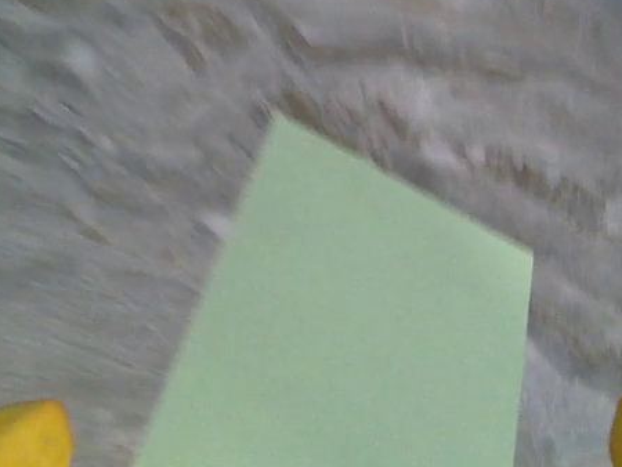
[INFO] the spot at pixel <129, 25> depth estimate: 0.286 metres
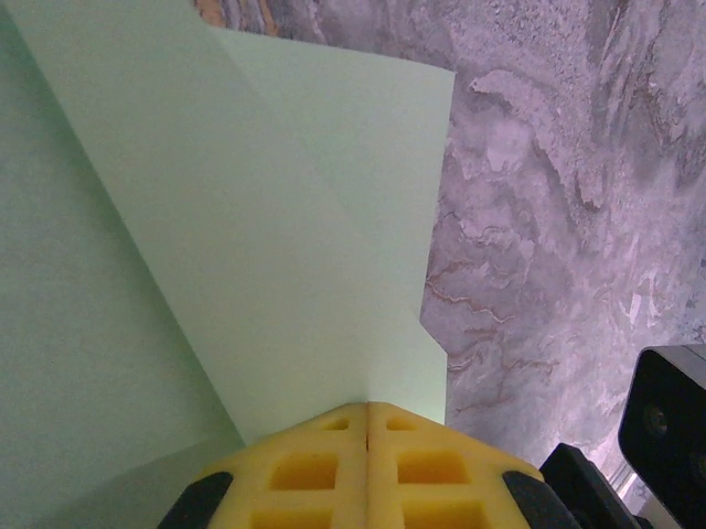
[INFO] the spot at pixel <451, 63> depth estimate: 0.099 metres
